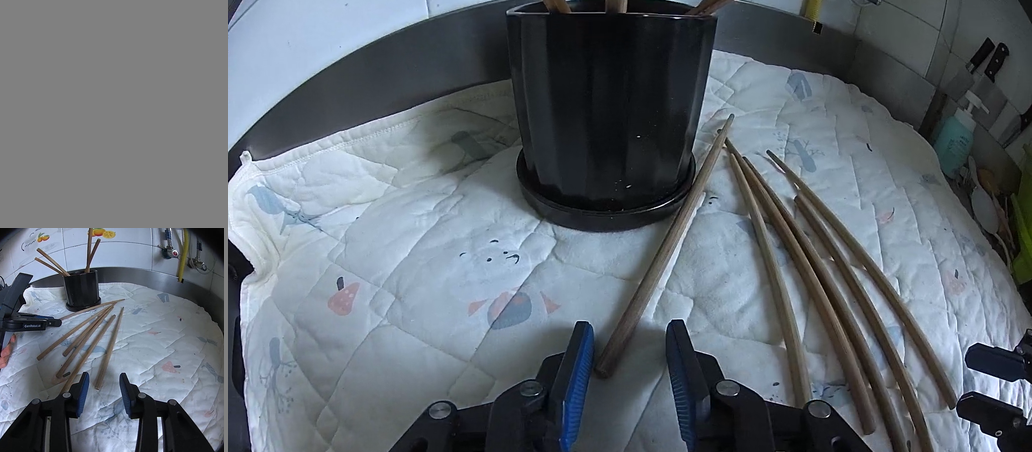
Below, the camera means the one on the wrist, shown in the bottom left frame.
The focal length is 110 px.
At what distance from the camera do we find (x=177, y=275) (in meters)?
0.310

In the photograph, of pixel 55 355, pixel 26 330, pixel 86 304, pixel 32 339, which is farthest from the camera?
pixel 86 304

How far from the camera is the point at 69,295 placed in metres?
0.264

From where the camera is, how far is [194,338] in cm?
20.9

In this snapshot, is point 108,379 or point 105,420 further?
point 108,379

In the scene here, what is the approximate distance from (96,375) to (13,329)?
0.153m

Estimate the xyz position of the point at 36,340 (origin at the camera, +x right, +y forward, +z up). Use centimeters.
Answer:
(-17.4, 20.1, 0.3)

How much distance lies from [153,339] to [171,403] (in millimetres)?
156

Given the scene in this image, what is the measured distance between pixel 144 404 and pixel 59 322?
0.795 ft

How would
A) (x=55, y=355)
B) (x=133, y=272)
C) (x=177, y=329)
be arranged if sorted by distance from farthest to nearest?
(x=133, y=272) > (x=177, y=329) > (x=55, y=355)

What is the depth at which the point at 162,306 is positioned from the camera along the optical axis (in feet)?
1.037

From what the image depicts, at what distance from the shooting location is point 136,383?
136 millimetres

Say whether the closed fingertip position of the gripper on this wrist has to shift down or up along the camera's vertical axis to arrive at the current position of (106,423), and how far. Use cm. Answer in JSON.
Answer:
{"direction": "down", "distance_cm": 5.3}

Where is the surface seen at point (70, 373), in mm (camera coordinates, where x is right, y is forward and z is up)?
(-63, 147, -51)

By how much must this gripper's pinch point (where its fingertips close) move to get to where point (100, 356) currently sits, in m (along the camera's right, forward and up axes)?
(-0.010, 0.046, 0.018)

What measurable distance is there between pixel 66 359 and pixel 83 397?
0.329 feet

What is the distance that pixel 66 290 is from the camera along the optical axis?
259 millimetres

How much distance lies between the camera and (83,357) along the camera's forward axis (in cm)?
16.7

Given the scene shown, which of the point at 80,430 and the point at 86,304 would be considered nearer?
the point at 80,430

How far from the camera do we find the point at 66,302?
35.0 centimetres

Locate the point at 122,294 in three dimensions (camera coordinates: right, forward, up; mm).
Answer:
(40, 353, 161)

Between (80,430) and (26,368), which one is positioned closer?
(80,430)

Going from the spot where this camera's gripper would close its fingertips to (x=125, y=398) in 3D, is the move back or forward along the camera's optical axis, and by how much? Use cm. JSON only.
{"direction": "back", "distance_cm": 4.4}

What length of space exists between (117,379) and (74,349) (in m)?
0.093

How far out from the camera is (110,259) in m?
0.308

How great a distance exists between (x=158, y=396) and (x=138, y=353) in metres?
0.081

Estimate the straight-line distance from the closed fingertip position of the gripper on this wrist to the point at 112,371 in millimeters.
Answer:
26
